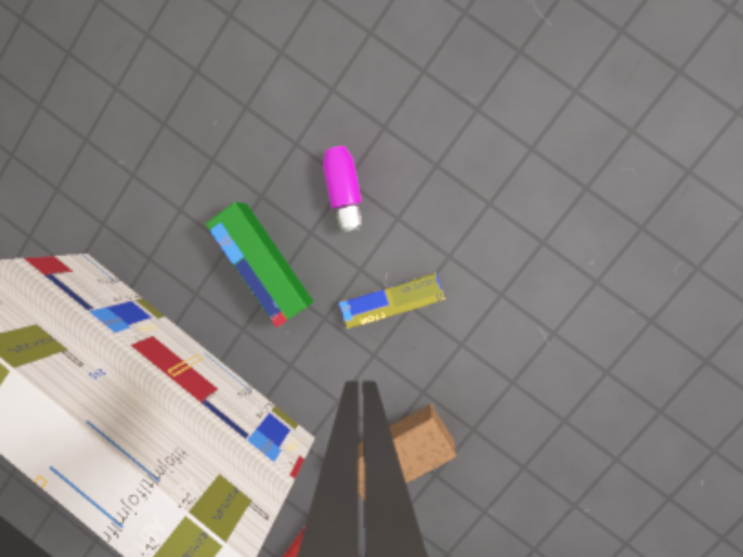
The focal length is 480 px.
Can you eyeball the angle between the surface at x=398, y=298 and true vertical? 89 degrees
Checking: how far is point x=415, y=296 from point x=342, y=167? 0.08 metres
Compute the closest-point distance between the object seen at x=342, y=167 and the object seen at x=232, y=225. 0.04 metres
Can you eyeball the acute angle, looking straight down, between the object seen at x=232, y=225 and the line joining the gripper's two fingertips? 56 degrees
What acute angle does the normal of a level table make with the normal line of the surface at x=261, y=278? 0 degrees
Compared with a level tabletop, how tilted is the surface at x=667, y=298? 0 degrees
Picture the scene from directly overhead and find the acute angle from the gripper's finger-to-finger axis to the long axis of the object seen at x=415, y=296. 17 degrees
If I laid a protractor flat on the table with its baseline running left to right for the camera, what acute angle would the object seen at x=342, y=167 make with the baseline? 79 degrees
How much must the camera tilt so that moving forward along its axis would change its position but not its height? 82 degrees
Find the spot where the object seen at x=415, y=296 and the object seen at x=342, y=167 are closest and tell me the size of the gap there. 0.04 metres
